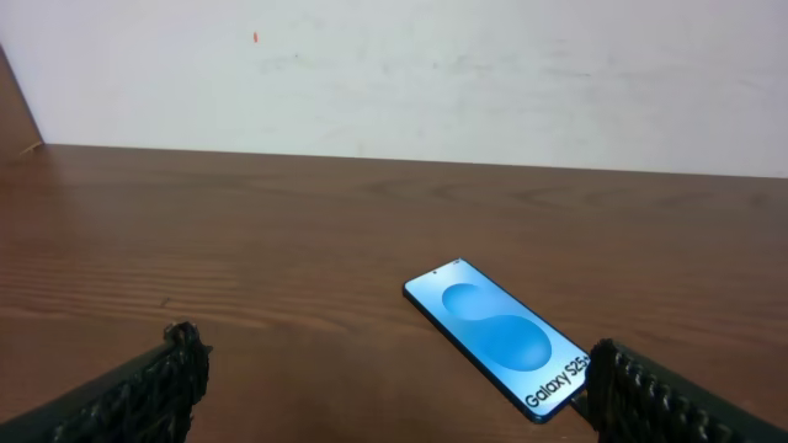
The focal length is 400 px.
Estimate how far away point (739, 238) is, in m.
0.468
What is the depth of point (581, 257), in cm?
41.8
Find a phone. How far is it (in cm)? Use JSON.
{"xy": [532, 362], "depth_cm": 29.0}
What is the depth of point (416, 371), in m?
0.290
